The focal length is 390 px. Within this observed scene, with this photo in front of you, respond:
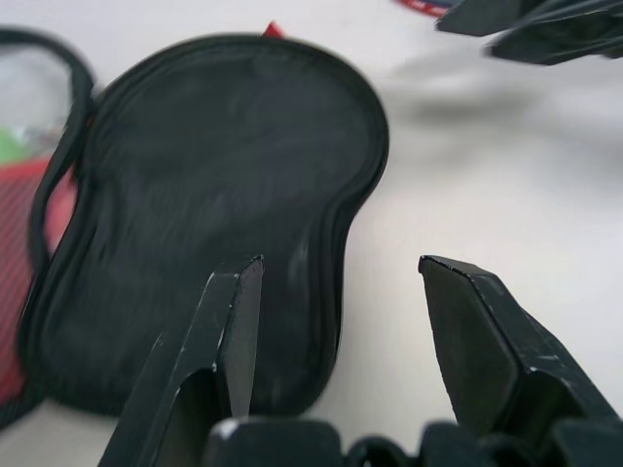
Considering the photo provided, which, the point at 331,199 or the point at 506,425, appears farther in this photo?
the point at 331,199

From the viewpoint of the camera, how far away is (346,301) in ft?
0.573

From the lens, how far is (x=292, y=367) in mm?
152

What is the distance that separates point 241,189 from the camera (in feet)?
0.669

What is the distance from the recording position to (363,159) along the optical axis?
0.221 metres

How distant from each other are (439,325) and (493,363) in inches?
1.01

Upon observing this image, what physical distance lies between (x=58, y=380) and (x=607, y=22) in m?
0.257

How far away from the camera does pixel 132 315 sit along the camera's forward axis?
159mm

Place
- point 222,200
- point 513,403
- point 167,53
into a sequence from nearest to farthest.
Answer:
1. point 513,403
2. point 222,200
3. point 167,53

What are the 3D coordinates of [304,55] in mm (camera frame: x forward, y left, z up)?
(272, 3, 131)

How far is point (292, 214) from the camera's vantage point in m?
0.200

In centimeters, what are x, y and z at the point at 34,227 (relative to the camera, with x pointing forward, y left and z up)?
(17.4, 12.5, 0.6)

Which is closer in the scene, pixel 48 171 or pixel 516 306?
pixel 516 306

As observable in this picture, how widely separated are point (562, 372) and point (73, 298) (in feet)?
0.568

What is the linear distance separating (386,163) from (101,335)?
0.563 feet

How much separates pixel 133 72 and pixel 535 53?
0.758 ft

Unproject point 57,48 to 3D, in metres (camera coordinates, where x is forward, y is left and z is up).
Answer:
(0.269, 0.178, 0.137)

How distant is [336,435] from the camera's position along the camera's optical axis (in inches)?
2.15

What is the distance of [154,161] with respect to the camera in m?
0.209

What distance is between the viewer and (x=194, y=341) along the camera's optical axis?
6.3cm

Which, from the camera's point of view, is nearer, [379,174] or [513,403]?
[513,403]

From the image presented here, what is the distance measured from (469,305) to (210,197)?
0.497 ft

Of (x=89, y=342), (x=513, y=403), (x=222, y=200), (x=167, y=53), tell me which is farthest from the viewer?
(x=167, y=53)
